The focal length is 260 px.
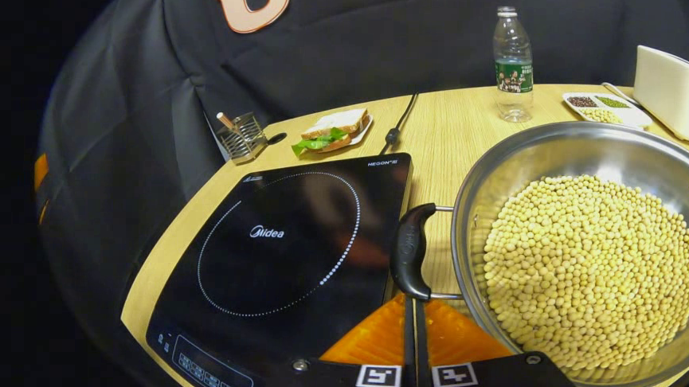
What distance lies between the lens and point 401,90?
0.651 metres

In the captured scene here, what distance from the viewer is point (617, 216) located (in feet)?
0.443

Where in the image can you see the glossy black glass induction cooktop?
(279, 252)

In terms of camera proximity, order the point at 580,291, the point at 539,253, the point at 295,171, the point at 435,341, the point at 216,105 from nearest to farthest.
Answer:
the point at 435,341 < the point at 580,291 < the point at 539,253 < the point at 295,171 < the point at 216,105

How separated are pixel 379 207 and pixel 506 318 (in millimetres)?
149

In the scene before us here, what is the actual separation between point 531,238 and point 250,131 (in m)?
0.600

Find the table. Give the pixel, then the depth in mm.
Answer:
(446, 124), 408 mm

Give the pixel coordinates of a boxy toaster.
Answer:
(677, 92)

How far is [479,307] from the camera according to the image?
102mm

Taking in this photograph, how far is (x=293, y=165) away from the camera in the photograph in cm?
47.5

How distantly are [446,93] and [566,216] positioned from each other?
47.9 cm

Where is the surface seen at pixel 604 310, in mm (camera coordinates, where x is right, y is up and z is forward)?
(177, -104, 89)

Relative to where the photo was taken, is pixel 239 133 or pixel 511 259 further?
pixel 239 133

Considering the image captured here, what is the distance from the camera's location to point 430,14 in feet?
1.515

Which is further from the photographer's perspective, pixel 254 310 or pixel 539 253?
pixel 254 310

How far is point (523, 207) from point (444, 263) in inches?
3.73

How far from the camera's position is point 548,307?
0.387 feet

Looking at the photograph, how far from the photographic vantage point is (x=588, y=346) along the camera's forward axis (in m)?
0.078

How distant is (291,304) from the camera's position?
0.177 metres

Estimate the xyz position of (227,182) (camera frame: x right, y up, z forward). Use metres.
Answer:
(-0.268, 0.025, 0.534)
